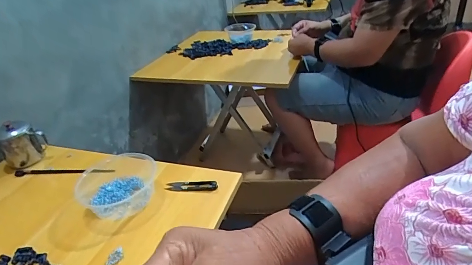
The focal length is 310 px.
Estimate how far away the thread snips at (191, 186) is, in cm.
60.0
